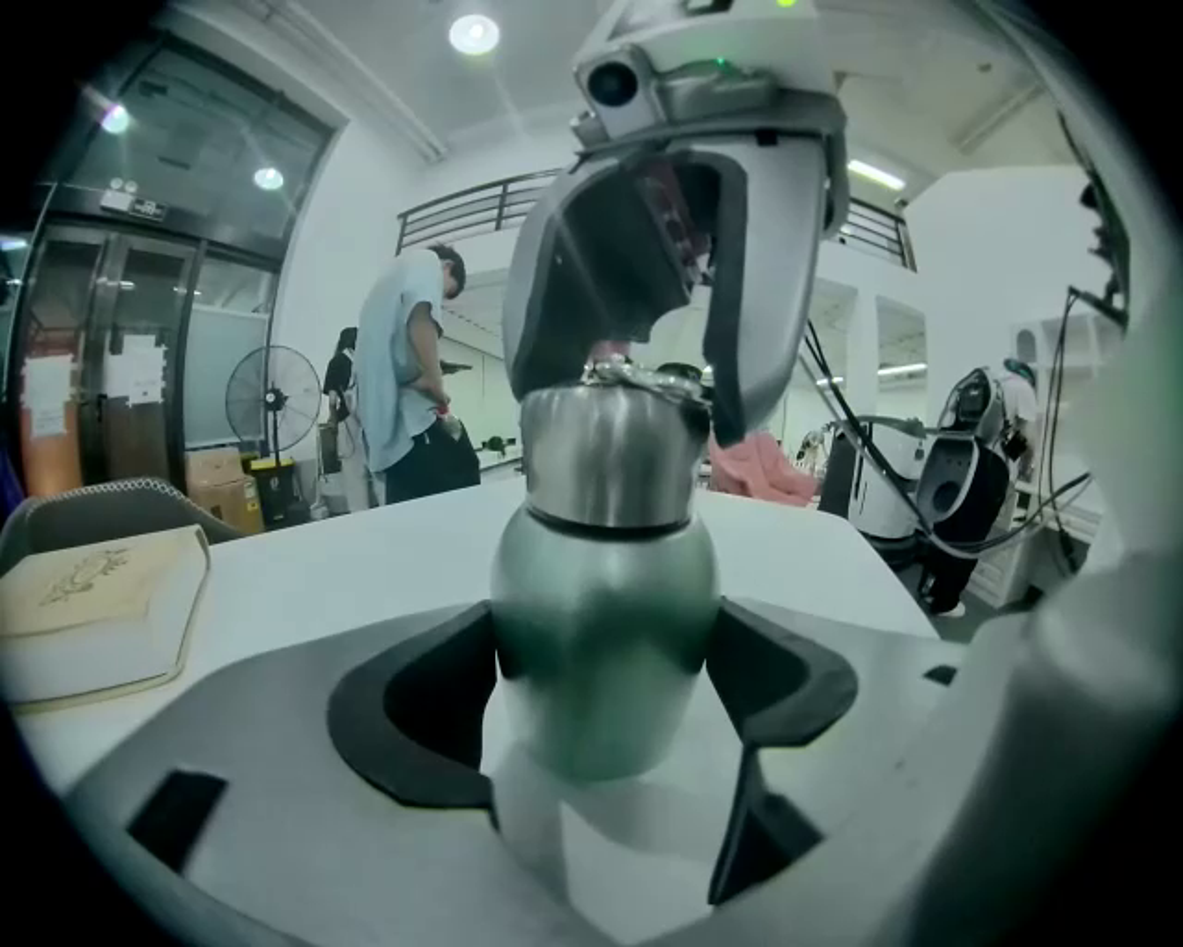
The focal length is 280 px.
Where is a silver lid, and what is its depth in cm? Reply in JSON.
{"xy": [610, 448], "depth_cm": 6.5}
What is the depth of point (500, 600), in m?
0.081
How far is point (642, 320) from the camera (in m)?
0.118
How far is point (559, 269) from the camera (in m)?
0.079
